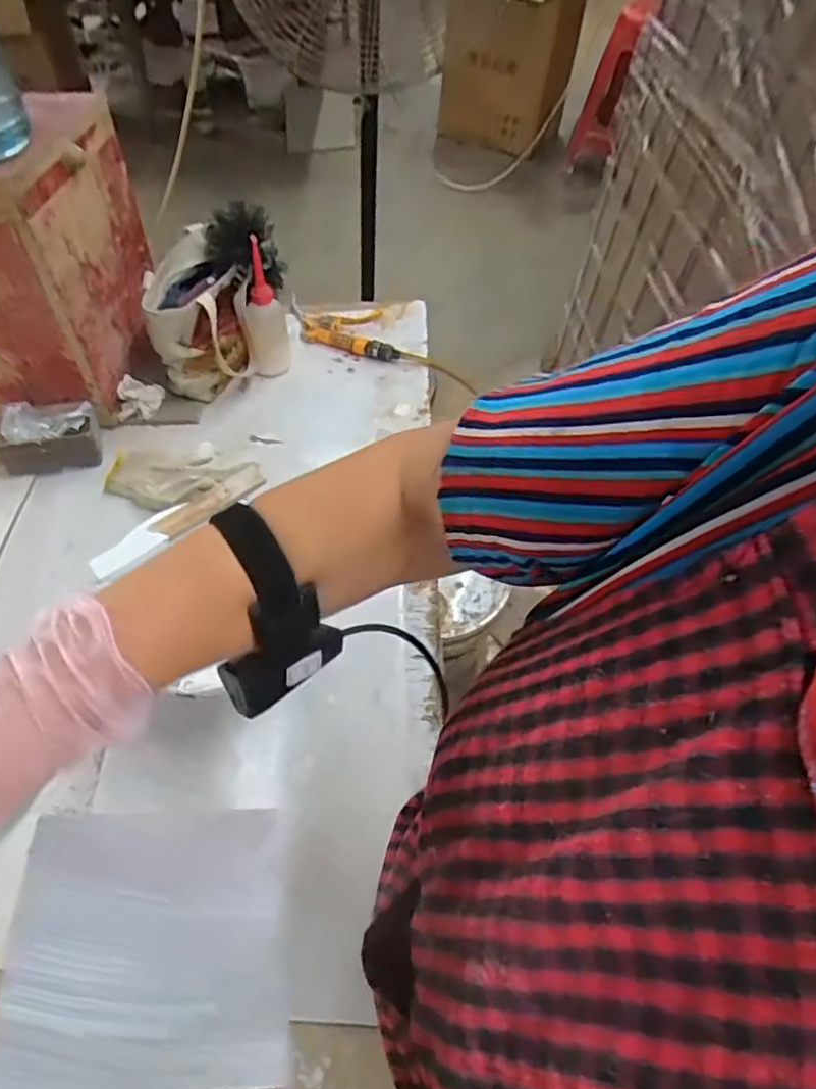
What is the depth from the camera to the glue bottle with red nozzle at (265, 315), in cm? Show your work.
Opposite edges: (250, 236), (278, 377)
Physical span parallel to the image plane ≈ 20.2 cm
Span in pixels = √((278 - 250)² + (377 - 236)²) = 144 px
Focal length ≈ 600 px
Depth = focal length · physical span / span in pixels = 600 · 20.2 / 144 = 84.2 cm
